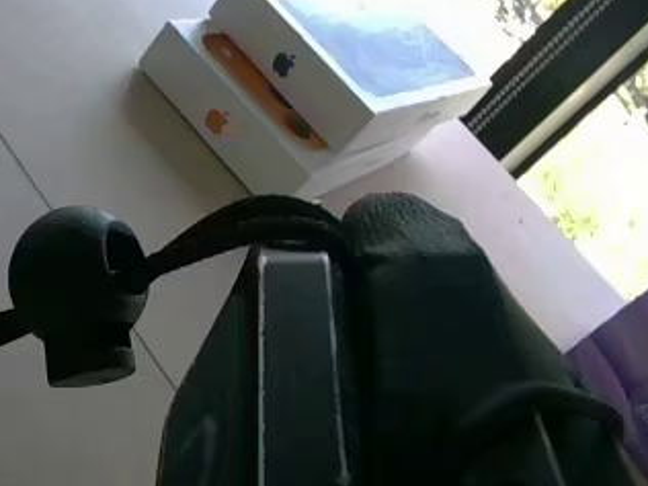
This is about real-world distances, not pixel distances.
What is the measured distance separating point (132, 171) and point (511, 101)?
59.6cm

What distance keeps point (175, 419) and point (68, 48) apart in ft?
1.043

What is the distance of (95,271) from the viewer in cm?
9.4

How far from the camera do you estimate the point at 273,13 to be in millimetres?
369

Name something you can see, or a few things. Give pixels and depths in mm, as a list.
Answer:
- round black stopper [76, 288]: 94 mm

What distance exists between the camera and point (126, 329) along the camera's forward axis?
9.8cm

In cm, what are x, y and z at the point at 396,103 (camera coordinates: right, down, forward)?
(3.5, -6.8, 39.6)

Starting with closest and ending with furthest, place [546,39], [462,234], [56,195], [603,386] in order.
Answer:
[462,234] < [56,195] < [603,386] < [546,39]

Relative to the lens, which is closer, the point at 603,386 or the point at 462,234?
the point at 462,234

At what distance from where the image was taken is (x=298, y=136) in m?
0.374

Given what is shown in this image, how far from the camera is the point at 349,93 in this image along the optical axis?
36.8cm

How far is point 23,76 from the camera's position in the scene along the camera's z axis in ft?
1.043

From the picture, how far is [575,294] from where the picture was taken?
62.1 centimetres

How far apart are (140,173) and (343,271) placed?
26.7 centimetres

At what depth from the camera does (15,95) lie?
0.308 meters

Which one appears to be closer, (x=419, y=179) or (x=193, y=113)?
(x=193, y=113)

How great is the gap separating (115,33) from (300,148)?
113mm

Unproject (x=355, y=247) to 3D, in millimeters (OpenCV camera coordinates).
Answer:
(3, 0, 80)
